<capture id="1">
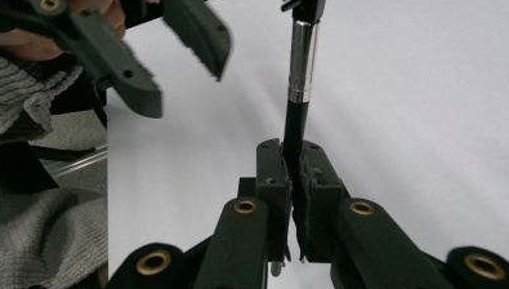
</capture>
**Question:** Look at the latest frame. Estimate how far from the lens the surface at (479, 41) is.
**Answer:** 0.267m

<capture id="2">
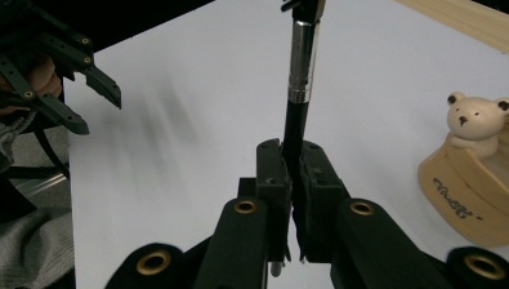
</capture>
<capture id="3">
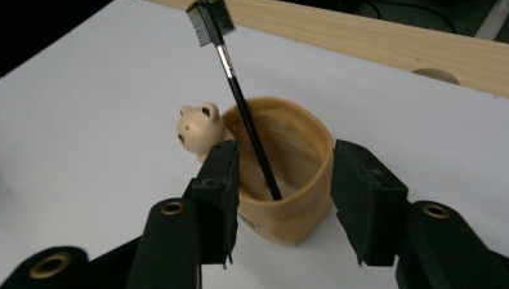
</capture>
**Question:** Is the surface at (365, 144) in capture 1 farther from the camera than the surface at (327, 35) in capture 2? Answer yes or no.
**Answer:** no

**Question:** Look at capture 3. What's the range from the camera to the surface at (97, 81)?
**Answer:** 0.388m

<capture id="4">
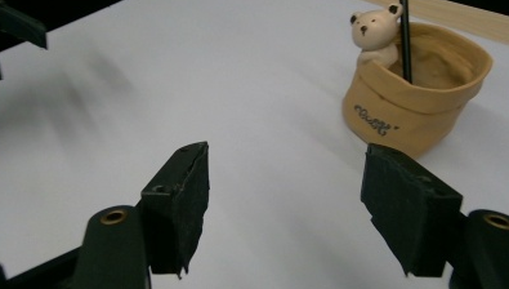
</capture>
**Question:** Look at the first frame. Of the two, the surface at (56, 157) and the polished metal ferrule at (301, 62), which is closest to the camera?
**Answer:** the polished metal ferrule at (301, 62)

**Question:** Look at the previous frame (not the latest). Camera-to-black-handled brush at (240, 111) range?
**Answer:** 0.165m

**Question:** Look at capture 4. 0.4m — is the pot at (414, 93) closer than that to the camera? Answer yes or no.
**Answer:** yes

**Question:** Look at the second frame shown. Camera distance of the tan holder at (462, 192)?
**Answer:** 0.183m

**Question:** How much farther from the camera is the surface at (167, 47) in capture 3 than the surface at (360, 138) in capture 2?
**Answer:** 0.111m

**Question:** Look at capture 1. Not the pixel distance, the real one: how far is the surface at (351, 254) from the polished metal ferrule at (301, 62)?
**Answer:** 0.048m

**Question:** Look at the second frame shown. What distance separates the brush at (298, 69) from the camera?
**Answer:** 0.075m

